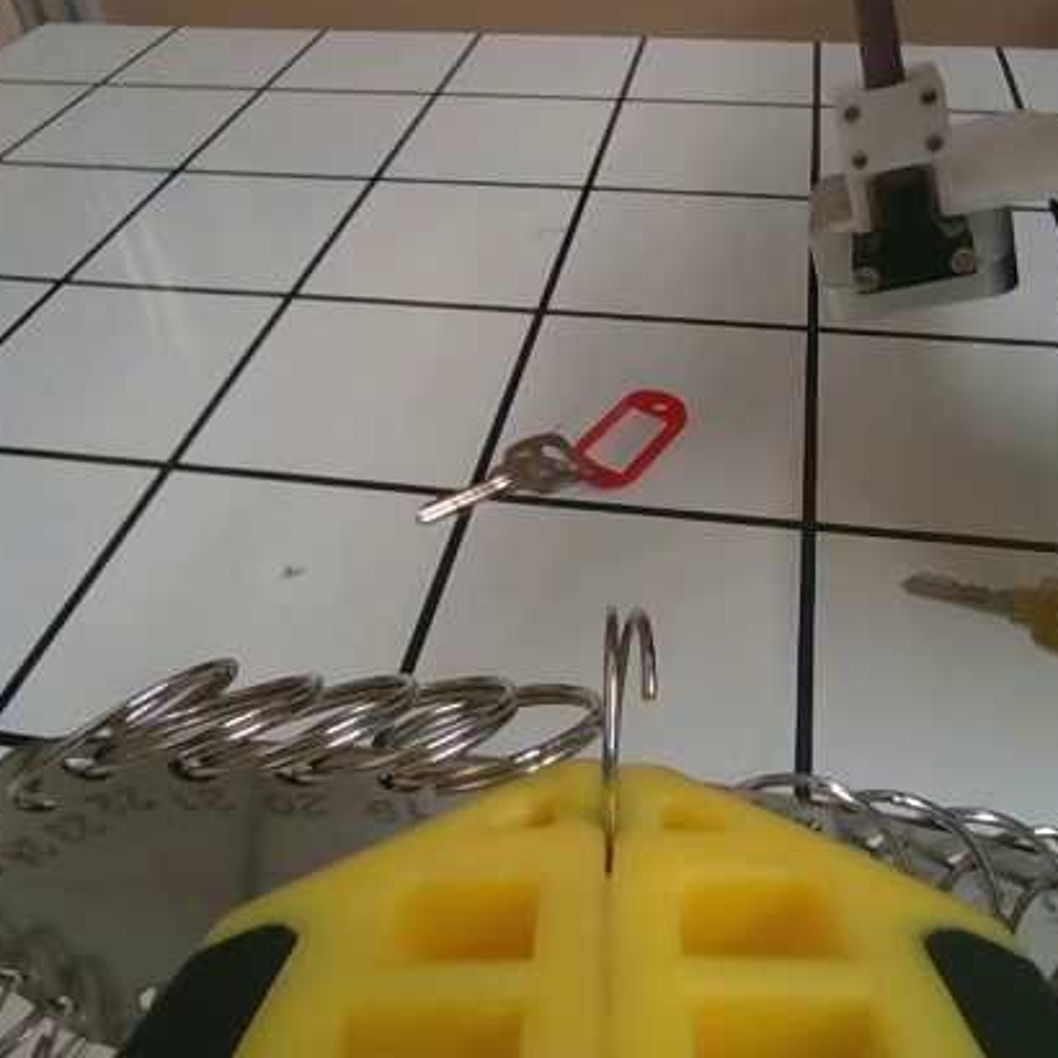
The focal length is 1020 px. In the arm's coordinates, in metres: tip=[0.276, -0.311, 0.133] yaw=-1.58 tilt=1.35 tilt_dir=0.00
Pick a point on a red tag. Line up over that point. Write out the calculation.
Red tag: at (602, 447)
Where the gripper would land: below the picture
Gap right in the picture ≈ -0.006 m
Gap up in the picture ≈ 0.199 m
Picture right, in the arm's axes = (cos(yaw), sin(yaw)) = (cos(-1.58), sin(-1.58)) = (-0.009, -1.000)
Picture up, in the arm's axes = (-sin(yaw), cos(yaw)) = (1.000, -0.009)
Move = gap right × picture right + gap up × picture up = -0.006 × (-0.009, -1.000) + 0.199 × (1.000, -0.009) = (0.199, 0.004) m
Target = tip + move = (0.276, -0.311) + (0.199, 0.004) = (0.475, -0.307) m
Distance to move = √(0.199² + 0.004²) = 0.199 m
Already lined up (within 0.02 m)? 0.199 ≥ 0.02, so no
